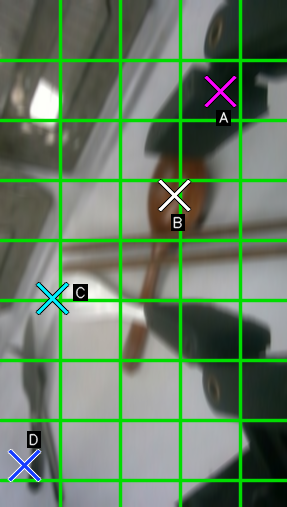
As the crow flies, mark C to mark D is 241 millimetres.
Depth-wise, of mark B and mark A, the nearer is mark A.
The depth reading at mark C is 228 millimetres.
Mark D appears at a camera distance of 312 millimetres.
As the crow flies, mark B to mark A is 104 millimetres.
